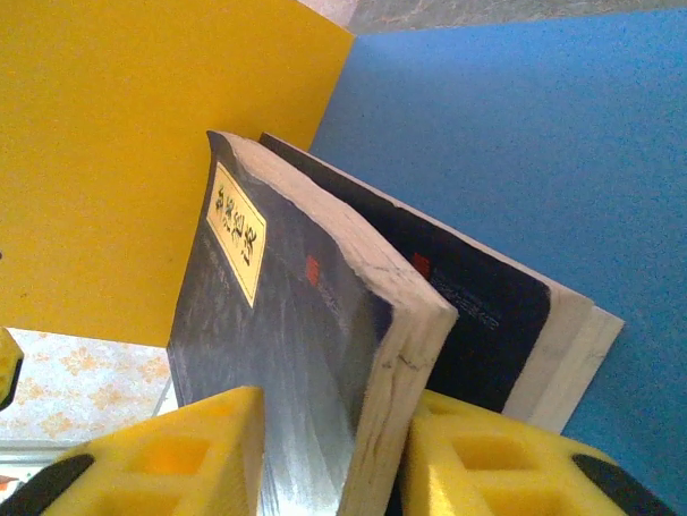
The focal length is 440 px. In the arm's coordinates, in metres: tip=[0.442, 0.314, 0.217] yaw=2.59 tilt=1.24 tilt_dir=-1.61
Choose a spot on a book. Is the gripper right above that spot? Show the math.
Book: at (290, 312)
Where the gripper would land: (330, 406)
Error right in the picture ≈ -0.003 m
Error up in the picture ≈ 0.020 m
Picture right, in the arm's axes = (cos(yaw), sin(yaw)) = (cos(2.59), sin(2.59)) = (-0.852, 0.524)
Picture up, in the arm's axes = (-sin(yaw), cos(yaw)) = (-0.524, -0.852)
Move = error right × picture right + error up × picture up = -0.003 × (-0.852, 0.524) + 0.020 × (-0.524, -0.852) = (-0.008, -0.019) m
Goal = tip + move = (0.442, 0.314) + (-0.008, -0.019) = (0.434, 0.295) m
Distance to move = √((-0.008)² + (-0.019)²) = 0.021 m
Lined up (within 0.02 m)? 0.021 ≥ 0.02, so no
